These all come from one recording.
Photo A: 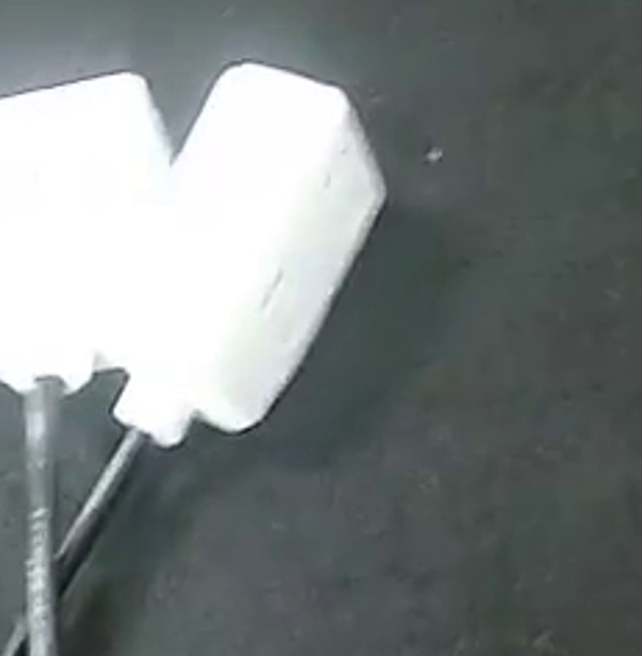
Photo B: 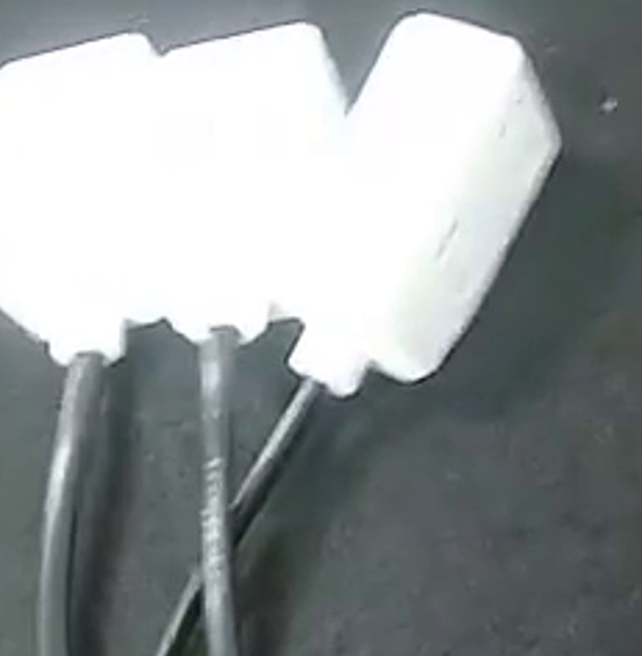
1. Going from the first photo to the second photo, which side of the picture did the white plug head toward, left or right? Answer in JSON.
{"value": "right"}
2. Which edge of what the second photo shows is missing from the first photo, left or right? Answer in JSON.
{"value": "left"}
